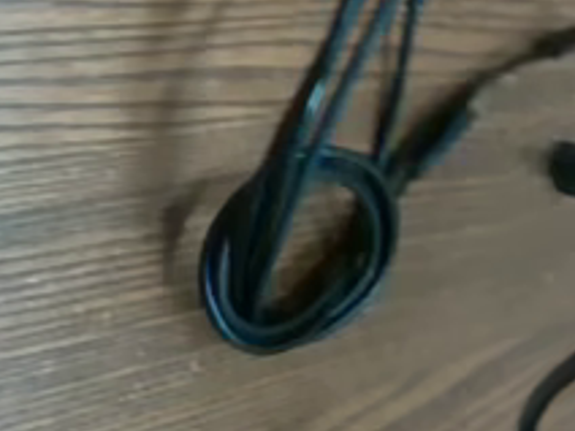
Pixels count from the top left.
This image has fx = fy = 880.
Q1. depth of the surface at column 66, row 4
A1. Approx. 25.5 cm.

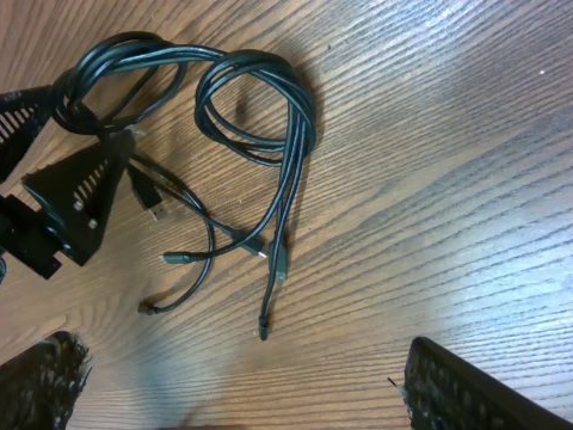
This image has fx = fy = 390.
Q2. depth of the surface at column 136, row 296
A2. Approx. 39.3 cm.

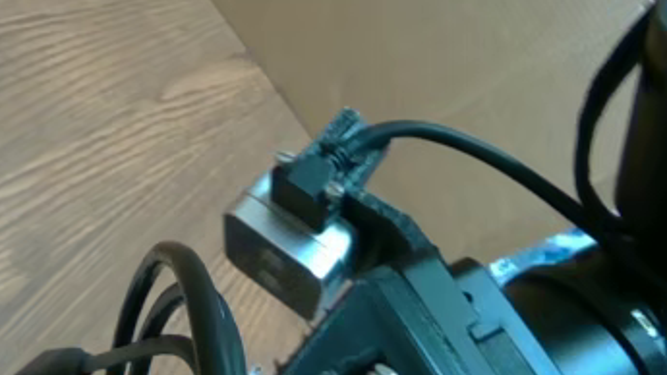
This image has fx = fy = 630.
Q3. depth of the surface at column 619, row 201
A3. Approx. 19.3 cm.

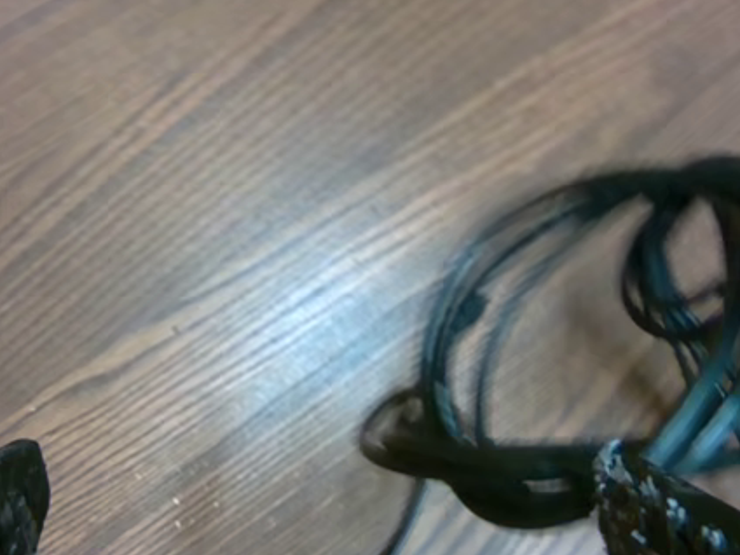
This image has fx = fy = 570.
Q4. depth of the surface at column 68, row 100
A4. Approx. 32.2 cm.

